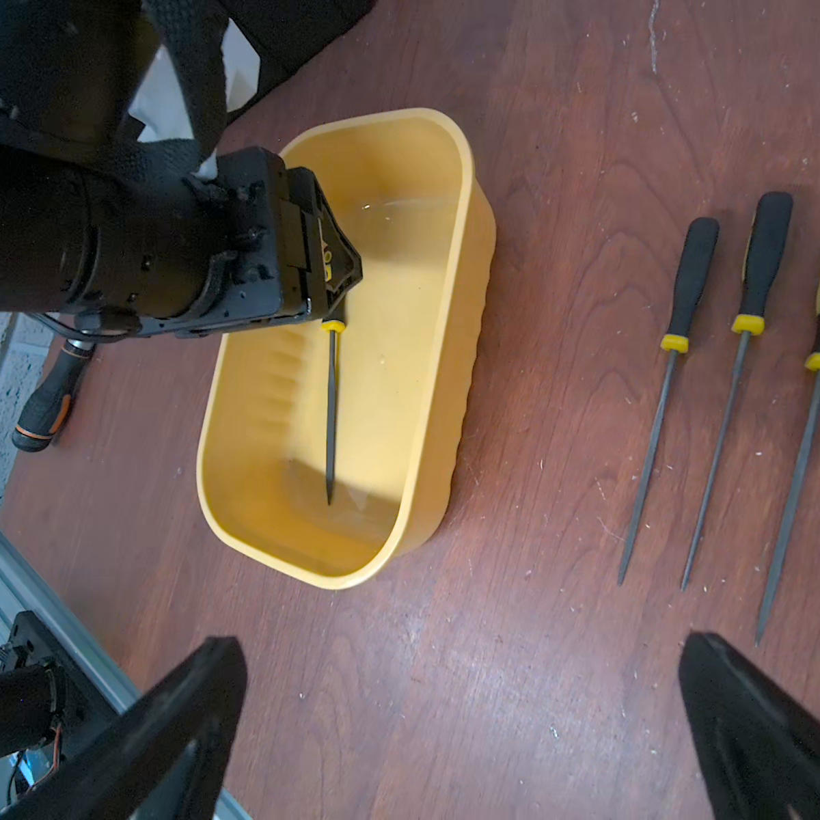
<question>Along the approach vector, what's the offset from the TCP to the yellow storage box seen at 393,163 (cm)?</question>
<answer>26.2cm</answer>
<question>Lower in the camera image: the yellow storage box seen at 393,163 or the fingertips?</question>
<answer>The fingertips</answer>
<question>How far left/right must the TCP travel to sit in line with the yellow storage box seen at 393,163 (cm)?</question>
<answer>Left by 4.8cm</answer>
